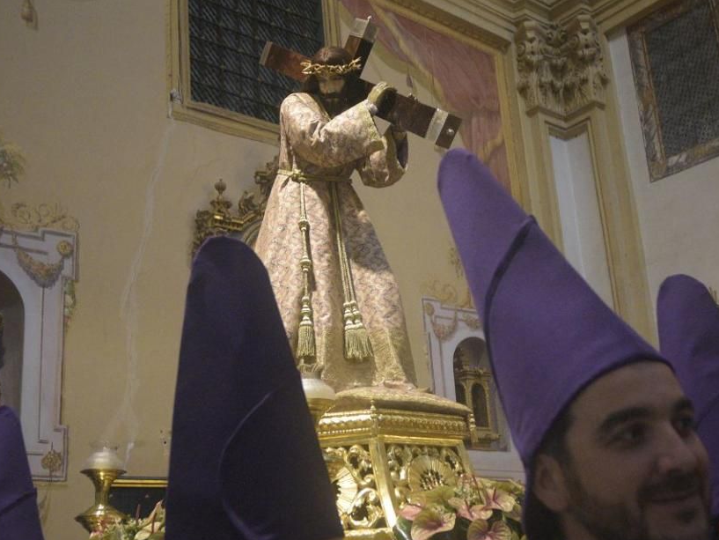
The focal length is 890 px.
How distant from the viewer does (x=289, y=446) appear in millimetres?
1191

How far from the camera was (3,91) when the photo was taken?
4.58 m

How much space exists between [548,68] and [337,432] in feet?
19.5

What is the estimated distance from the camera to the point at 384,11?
687cm

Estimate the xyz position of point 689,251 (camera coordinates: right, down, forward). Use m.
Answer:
(2.57, -0.14, 7.01)

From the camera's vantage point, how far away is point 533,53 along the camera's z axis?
772 centimetres

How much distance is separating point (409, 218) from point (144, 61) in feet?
7.09

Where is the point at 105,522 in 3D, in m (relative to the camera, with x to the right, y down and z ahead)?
(-0.84, 0.84, 2.93)

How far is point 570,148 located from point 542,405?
7143 mm

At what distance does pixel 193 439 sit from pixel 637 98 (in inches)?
282

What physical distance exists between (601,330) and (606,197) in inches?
264

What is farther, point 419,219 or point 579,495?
point 419,219

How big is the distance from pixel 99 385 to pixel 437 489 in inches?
101

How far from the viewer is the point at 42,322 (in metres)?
4.34

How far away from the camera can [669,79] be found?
7429 mm

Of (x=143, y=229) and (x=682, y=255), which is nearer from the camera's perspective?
(x=143, y=229)

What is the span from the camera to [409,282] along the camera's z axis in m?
6.20

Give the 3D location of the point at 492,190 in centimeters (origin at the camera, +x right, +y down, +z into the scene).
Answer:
(18, -11, 120)

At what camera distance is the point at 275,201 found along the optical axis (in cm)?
329

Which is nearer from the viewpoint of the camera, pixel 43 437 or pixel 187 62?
pixel 43 437

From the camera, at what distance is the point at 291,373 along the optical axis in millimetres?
1240

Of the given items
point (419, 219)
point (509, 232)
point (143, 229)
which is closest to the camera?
point (509, 232)

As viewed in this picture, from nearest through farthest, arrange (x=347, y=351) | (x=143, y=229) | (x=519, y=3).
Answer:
(x=347, y=351), (x=143, y=229), (x=519, y=3)
